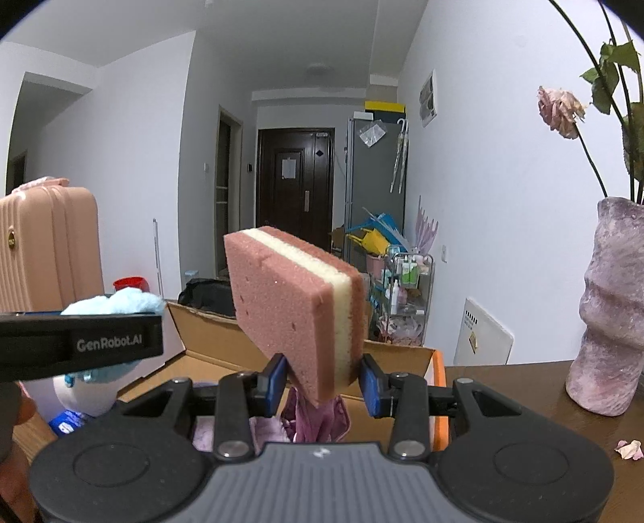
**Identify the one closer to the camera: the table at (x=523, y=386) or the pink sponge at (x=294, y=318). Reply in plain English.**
The pink sponge is in front.

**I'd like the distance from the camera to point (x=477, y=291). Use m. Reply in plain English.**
I'd estimate 1.123 metres.

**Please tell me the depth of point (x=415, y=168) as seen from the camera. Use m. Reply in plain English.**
About 2.234 metres from the camera.

